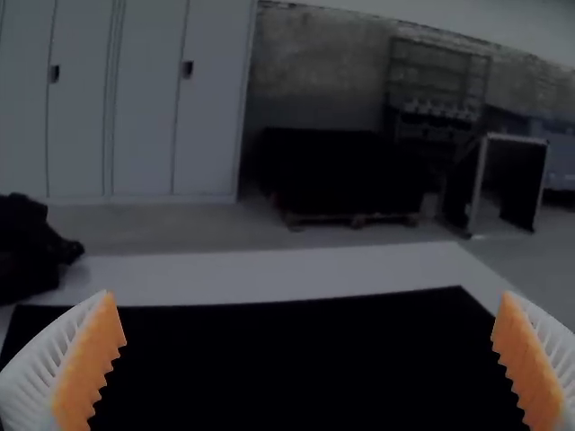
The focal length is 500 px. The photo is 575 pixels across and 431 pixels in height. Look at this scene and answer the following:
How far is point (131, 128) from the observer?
330.4cm

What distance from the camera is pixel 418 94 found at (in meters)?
4.47

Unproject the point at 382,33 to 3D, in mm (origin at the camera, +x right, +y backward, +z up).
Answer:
(619, -4137, 1720)

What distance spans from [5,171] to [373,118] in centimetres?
327.9

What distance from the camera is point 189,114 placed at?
133.77 inches

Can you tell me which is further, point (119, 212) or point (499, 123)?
point (499, 123)

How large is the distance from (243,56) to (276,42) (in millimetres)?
663

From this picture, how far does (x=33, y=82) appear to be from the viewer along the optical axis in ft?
9.48

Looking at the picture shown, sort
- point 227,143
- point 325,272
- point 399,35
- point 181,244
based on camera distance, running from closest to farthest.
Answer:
point 325,272 → point 181,244 → point 227,143 → point 399,35

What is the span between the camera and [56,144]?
3138 millimetres

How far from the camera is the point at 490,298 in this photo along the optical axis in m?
1.10

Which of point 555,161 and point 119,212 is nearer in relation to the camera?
point 119,212

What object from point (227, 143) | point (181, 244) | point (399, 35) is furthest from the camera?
point (399, 35)

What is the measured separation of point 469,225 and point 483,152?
1.902 feet

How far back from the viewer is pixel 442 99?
454.7cm

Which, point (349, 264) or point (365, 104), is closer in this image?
point (349, 264)

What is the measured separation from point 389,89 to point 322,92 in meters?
0.65

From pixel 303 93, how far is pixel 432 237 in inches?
65.85

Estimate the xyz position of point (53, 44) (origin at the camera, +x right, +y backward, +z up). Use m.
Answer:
(-1.858, -2.834, 1.286)

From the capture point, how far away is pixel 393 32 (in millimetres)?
4163

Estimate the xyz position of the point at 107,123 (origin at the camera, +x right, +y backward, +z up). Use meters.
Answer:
(-1.487, -3.225, 0.728)

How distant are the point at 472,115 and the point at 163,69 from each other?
2.84 m

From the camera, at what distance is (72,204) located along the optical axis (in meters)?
3.33
